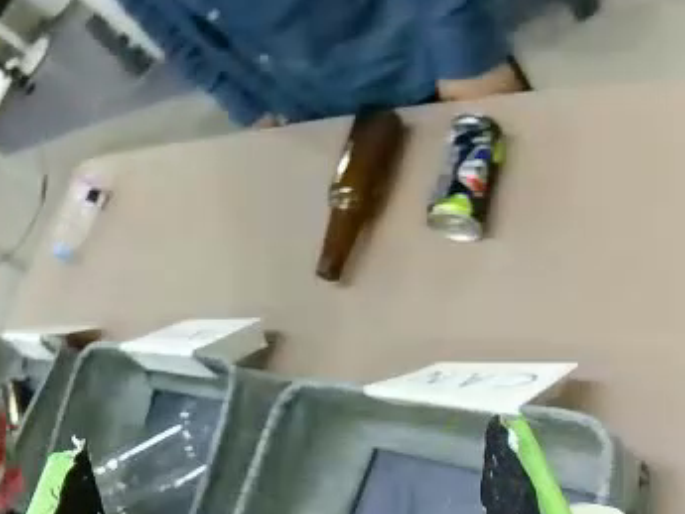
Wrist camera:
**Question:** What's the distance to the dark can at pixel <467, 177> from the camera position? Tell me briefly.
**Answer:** Looks like 25.4 inches.

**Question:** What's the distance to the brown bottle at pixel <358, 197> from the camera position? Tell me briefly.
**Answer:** Looks like 29.0 inches.

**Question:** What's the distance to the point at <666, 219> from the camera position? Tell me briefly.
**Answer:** Looks like 21.7 inches.

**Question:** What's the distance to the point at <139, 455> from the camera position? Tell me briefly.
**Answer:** Looks like 31.5 inches.

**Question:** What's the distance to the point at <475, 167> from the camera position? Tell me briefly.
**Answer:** Looks like 25.5 inches.

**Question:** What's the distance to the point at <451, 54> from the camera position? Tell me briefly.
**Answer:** Looks like 29.3 inches.

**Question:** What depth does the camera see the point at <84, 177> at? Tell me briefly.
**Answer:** Roughly 50.0 inches.

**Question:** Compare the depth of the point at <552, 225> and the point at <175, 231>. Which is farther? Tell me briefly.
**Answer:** I think the point at <175, 231>.

